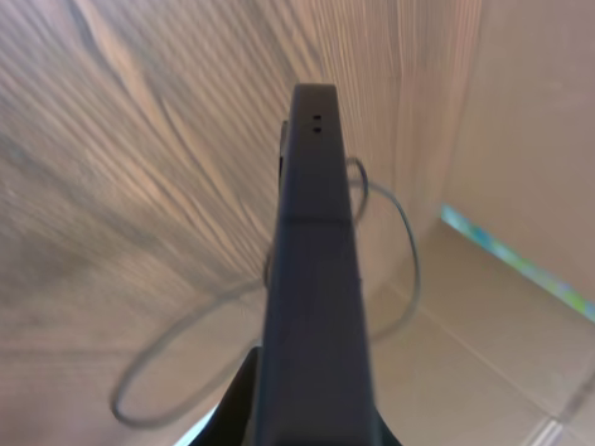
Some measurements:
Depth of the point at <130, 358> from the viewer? around 388 millimeters
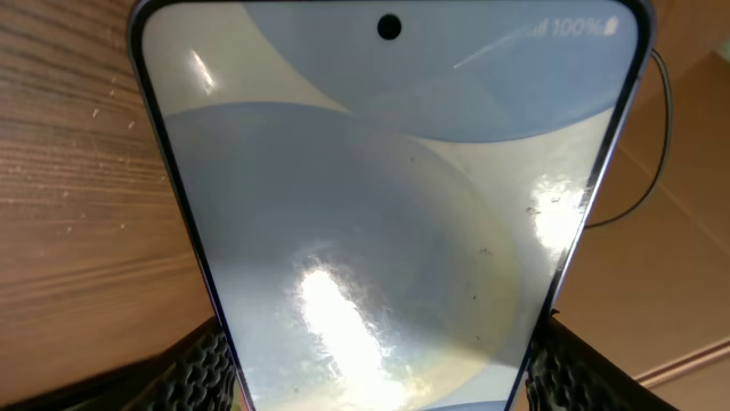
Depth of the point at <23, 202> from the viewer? around 143 millimeters
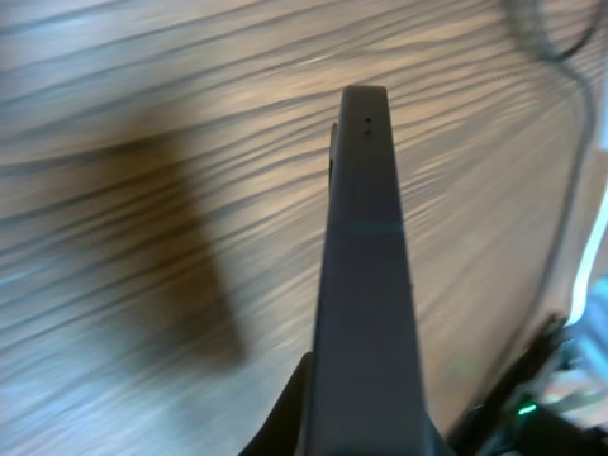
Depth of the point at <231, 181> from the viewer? around 149 millimeters
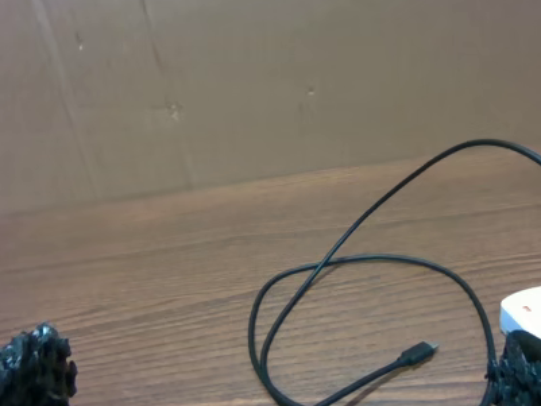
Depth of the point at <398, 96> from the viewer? around 582 millimeters
